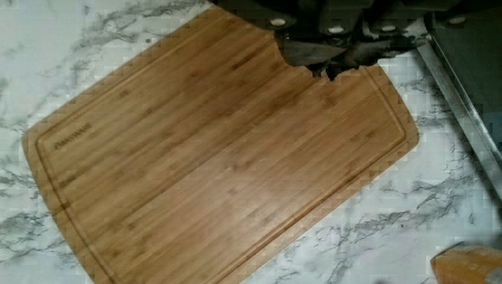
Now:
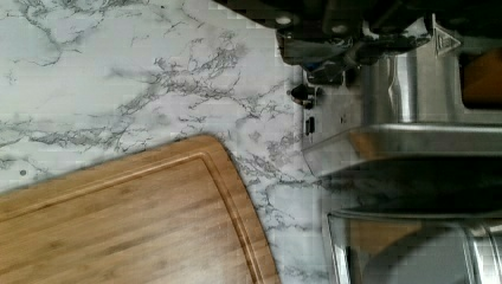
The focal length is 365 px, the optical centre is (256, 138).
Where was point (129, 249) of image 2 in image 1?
[248, 62]
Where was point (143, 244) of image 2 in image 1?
[257, 56]
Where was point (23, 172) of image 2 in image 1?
[147, 39]
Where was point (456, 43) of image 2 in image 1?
out of view
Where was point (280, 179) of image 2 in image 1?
out of view
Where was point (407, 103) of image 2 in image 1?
out of view
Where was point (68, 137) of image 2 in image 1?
[170, 6]
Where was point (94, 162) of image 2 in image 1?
[196, 17]
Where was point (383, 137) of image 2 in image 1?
out of view
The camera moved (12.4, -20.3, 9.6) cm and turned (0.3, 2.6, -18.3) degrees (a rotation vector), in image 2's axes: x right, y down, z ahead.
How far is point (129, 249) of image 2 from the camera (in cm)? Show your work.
Match in image 1: (248, 62)
Lens distortion: small
Without the rotation = (248, 62) rotated by (-0.3, -2.6, 18.3) degrees = (256, 63)
Shift in y = 63 - 249 = -186 px
Pixels from centre = 63 - 138 = -75 px
Depth = (focal length · move down - pixels from centre · move ahead) / shift = (365 · (-20.3) - (-75) · 9.6) / (-186) = (-7409.5 - (-720)) / (-186) = -6689.5 / (-186) = 36.0 cm
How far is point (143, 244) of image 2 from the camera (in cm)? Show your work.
Match in image 1: (257, 56)
Lens distortion: small
Without the rotation = (257, 56) rotated by (-0.3, -2.6, 18.3) degrees = (266, 60)
Shift in y = 60 - 244 = -184 px
Pixels from centre = 60 - 138 = -78 px
Depth = (focal length · move down - pixels from centre · move ahead) / shift = (365 · (-20.3) - (-78) · 9.6) / (-184) = (-7409.5 - (-748.8)) / (-184) = -6660.7 / (-184) = 36.2 cm
